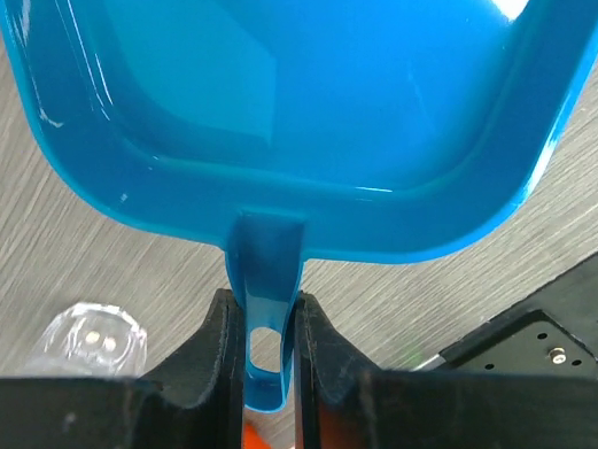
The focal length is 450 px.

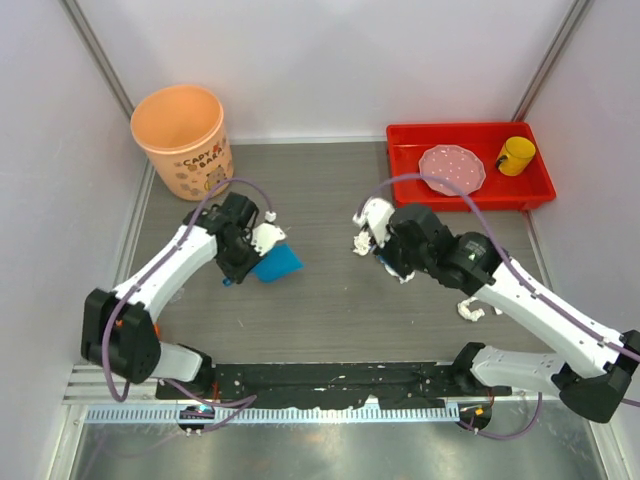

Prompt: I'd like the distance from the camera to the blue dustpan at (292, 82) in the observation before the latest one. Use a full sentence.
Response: The image puts the blue dustpan at (292, 82) in the observation before the latest one at a depth of 10.7 cm.

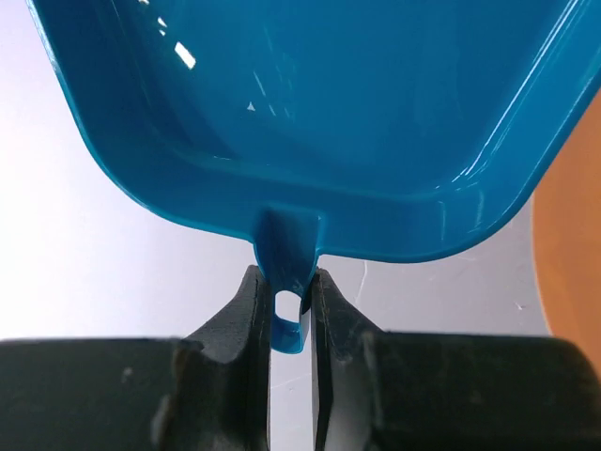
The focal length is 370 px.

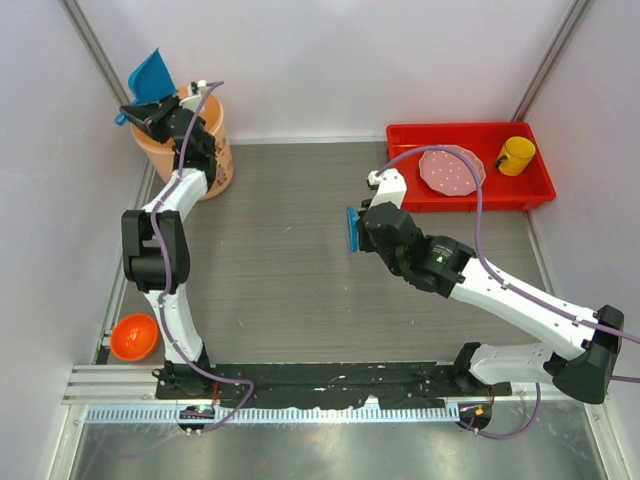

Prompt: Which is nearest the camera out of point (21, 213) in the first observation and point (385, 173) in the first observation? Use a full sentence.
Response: Of point (21, 213) in the first observation and point (385, 173) in the first observation, the lower depth value goes to point (385, 173) in the first observation.

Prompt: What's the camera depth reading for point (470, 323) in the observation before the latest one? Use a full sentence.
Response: Measured from the camera, point (470, 323) in the observation before the latest one is 30.2 cm away.

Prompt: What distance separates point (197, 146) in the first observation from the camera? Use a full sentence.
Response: Point (197, 146) in the first observation is at a depth of 11.9 cm.

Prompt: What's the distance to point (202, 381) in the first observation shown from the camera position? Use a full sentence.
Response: The range from the camera to point (202, 381) in the first observation shown is 7.3 cm.

